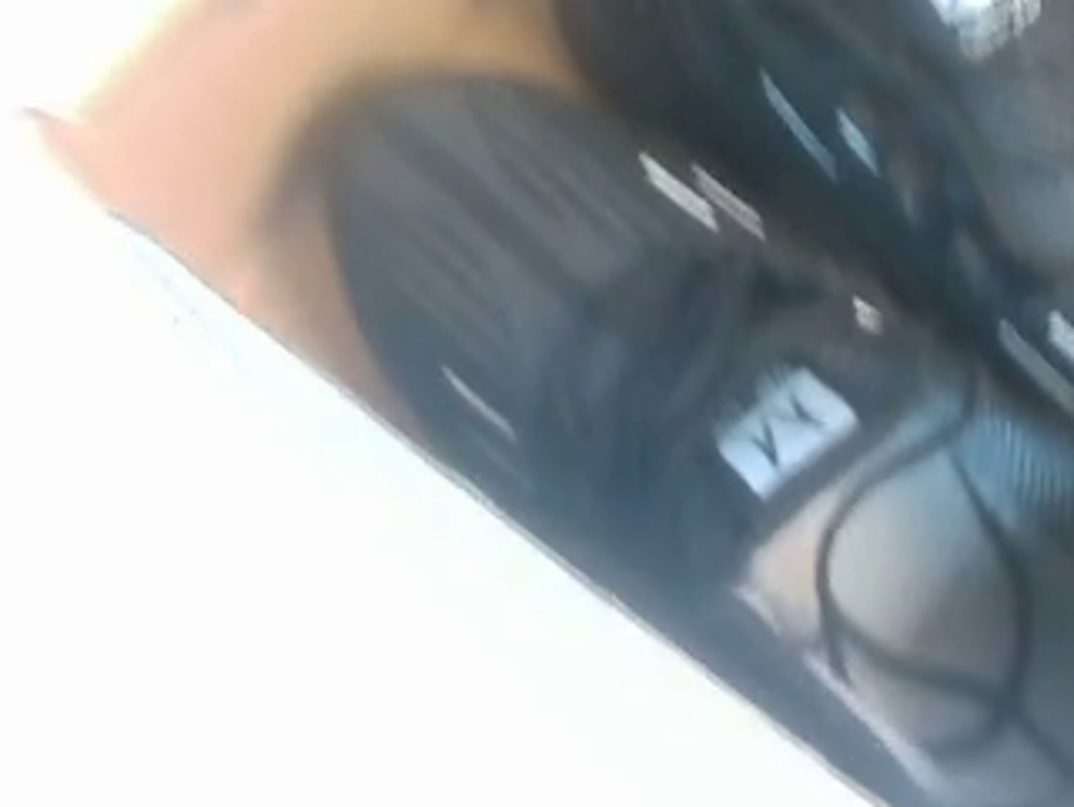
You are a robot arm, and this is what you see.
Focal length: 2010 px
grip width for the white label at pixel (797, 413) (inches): 1
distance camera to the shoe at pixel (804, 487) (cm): 41
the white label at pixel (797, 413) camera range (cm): 42
